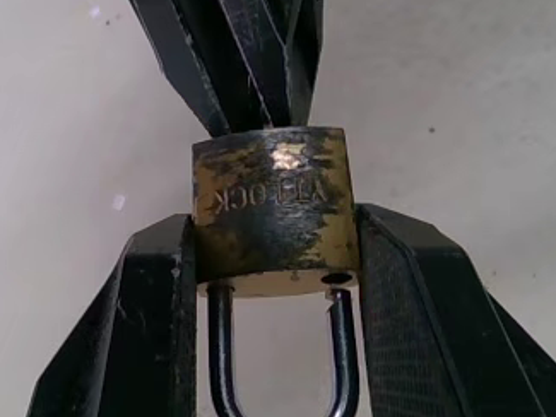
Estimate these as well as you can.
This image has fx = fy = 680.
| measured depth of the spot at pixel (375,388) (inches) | 3.6 |
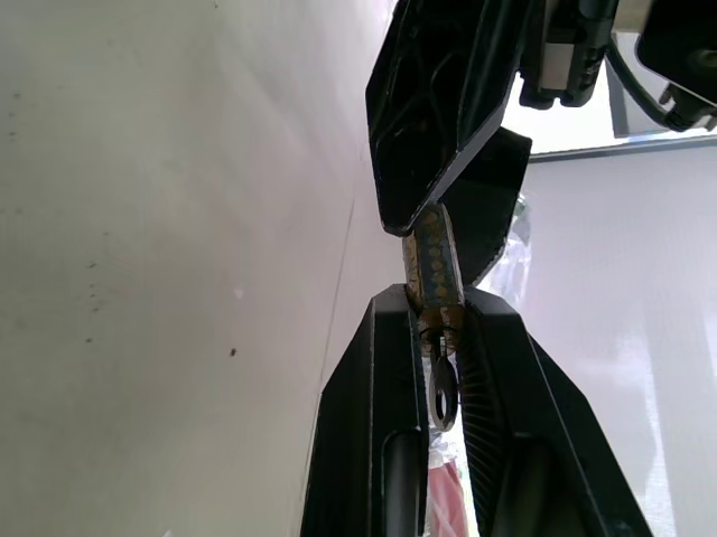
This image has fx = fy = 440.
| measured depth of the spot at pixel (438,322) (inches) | 3.3 |
